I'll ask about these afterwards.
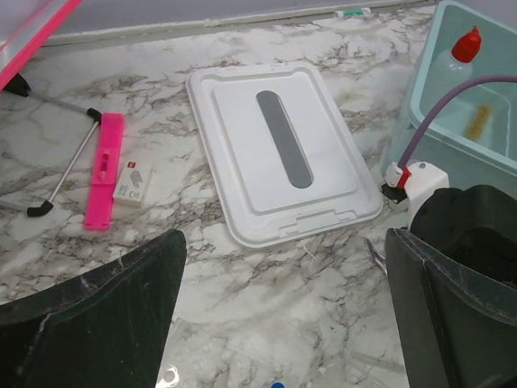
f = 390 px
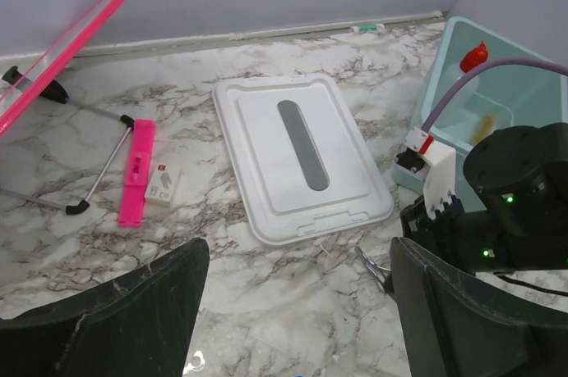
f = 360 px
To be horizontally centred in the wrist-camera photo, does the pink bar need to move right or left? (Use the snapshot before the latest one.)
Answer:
right
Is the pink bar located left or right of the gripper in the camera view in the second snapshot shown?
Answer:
left
